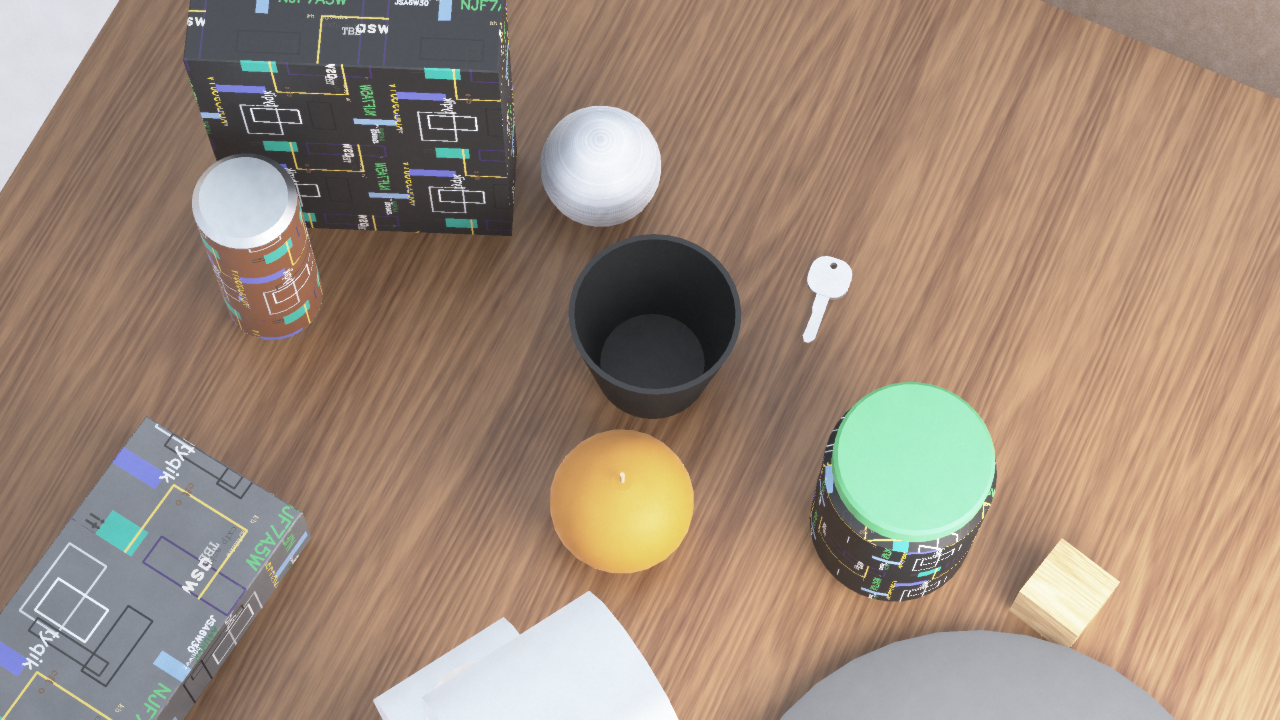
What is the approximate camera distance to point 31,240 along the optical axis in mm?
1414

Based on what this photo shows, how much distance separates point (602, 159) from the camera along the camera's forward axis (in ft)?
4.48

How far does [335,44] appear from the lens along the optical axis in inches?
48.70

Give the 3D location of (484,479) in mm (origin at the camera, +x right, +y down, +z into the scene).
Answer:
(-84, 64, 1368)

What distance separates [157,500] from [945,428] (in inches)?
16.03

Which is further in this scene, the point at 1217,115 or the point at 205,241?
the point at 1217,115

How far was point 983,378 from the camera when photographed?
1.39 meters

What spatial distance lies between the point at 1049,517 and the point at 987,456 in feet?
0.42

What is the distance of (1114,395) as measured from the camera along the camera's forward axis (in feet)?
4.56

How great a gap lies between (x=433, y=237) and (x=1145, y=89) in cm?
41.7

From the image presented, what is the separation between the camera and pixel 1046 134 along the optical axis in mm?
1446

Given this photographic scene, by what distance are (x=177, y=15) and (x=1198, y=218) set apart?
596 millimetres

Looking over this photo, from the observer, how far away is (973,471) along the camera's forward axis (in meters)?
1.25

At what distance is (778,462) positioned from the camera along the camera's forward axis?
1373 mm

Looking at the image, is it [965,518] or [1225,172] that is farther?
[1225,172]

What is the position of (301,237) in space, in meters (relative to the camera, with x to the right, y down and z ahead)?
(-0.175, -0.063, 1.309)

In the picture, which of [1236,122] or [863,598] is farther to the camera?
[1236,122]
